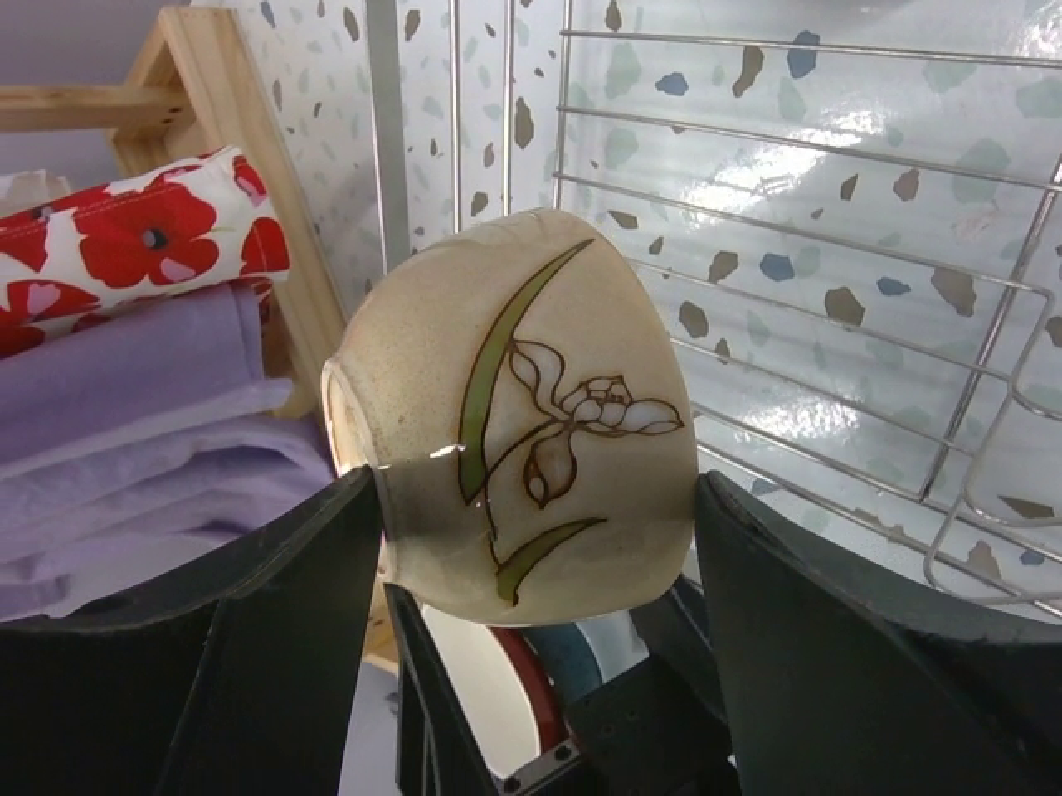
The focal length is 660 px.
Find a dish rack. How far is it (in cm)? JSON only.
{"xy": [794, 405], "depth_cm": 29.6}
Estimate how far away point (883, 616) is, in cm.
6.8
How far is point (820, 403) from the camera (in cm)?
28.7
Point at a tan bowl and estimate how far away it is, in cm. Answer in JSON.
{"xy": [503, 382], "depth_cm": 13.5}
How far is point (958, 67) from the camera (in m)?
0.213
